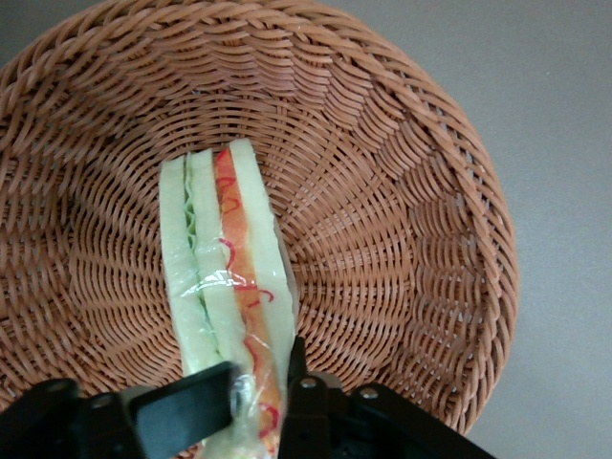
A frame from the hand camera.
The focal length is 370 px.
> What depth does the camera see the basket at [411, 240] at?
21.5cm.
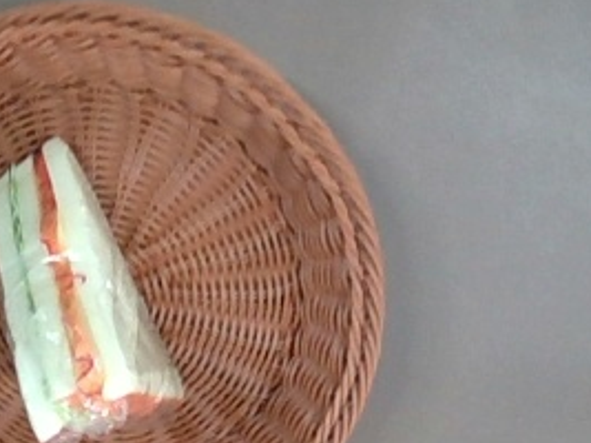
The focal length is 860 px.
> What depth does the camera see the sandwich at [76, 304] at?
36.9cm.
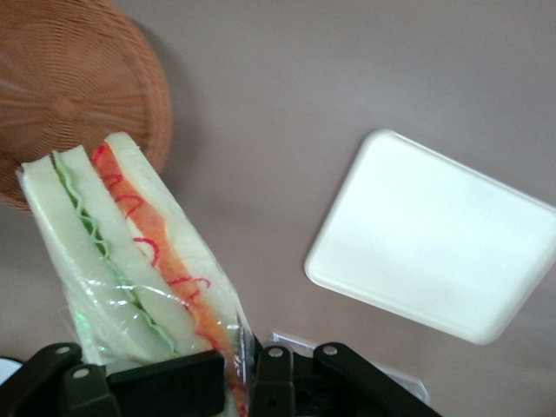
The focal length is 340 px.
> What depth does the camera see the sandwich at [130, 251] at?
13.2cm.
